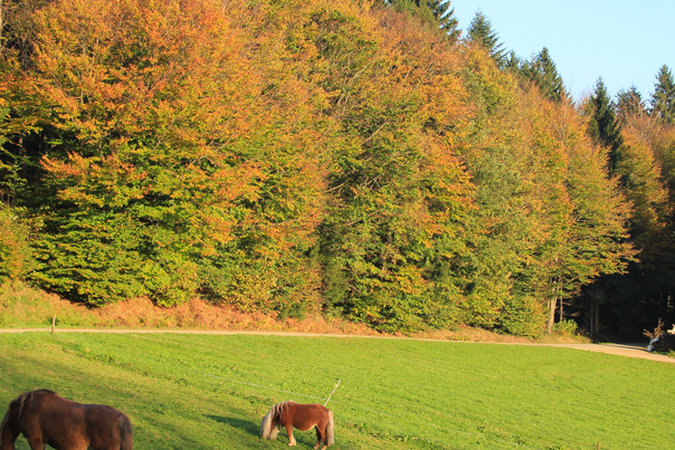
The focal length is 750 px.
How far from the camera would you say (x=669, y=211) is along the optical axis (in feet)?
230

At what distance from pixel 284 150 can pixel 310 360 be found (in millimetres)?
15074

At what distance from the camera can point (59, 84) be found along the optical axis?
34638 mm

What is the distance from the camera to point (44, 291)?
34.3 metres

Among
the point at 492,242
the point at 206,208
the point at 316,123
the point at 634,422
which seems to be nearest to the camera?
the point at 634,422

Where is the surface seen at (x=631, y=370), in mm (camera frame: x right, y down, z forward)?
(16708, 8247, 41843)

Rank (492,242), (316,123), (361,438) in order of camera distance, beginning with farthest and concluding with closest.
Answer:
(492,242)
(316,123)
(361,438)

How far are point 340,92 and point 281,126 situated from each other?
7.95 m

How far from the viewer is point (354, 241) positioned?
48.2 metres

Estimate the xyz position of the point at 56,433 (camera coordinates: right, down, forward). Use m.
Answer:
(-3.61, 2.69, 10.05)

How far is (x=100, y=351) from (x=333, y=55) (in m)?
30.0

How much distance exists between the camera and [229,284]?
41.7m

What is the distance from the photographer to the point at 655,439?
22.7m

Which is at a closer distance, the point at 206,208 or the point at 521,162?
the point at 206,208

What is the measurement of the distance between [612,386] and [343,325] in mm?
17818

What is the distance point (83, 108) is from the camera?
1329 inches

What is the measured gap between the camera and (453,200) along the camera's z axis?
51.8 m

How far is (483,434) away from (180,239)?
20.9 metres

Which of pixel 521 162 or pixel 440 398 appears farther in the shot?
pixel 521 162

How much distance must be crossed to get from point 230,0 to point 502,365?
2557 cm

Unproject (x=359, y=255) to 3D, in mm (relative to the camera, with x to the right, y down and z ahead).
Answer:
(1434, 1931, 48481)

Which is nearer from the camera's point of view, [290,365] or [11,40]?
[290,365]

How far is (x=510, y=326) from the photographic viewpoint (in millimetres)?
58416
